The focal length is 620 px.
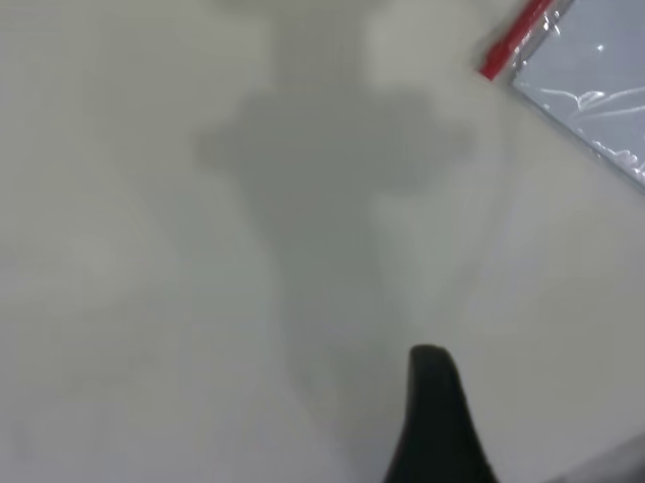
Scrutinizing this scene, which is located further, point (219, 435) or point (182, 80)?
point (219, 435)

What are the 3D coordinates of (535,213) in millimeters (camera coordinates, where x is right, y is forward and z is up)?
(130, 381, 17)

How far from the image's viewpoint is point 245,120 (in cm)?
35.7

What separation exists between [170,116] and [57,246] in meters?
0.106

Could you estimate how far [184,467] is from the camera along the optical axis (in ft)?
1.419

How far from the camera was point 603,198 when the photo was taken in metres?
0.379

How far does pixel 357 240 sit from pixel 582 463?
232 mm

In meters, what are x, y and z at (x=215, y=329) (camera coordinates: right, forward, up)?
(-0.068, 0.400, -0.057)

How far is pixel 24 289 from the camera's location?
38.7cm

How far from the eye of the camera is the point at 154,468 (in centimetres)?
43.2

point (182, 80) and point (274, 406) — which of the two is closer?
point (182, 80)

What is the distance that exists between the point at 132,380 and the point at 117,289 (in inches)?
2.54

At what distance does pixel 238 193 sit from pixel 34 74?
0.126 metres

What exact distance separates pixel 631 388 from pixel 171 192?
12.94 inches

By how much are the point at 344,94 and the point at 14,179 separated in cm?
19.6

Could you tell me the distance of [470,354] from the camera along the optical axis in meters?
0.411

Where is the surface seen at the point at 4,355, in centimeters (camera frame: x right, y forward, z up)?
(-20.2, 40.1, -7.3)

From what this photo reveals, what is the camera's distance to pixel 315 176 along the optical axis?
0.369 metres

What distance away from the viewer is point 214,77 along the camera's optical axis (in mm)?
348

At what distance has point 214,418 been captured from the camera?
1.382 ft

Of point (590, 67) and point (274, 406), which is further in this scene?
point (274, 406)
